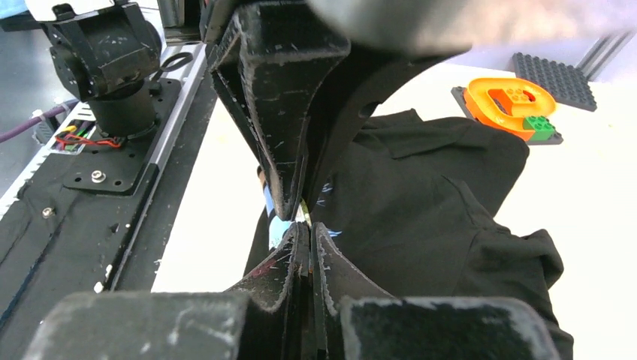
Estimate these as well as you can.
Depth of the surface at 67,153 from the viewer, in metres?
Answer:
0.36 m.
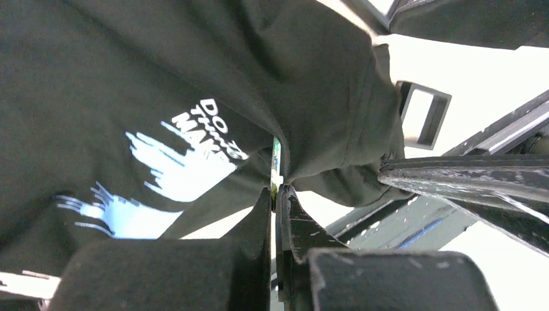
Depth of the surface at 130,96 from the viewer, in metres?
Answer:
0.20 m.
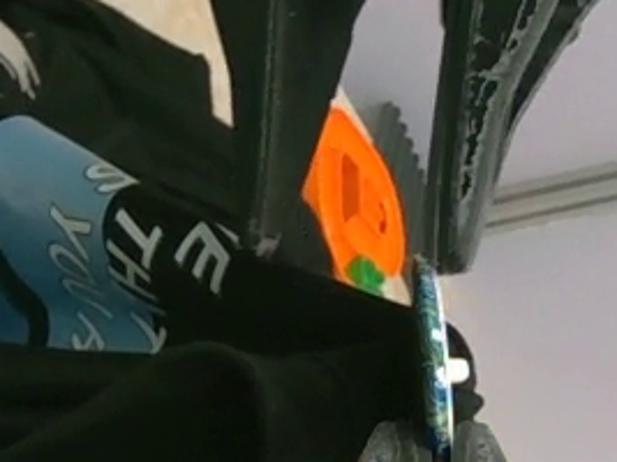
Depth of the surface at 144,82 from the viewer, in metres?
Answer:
0.46 m.
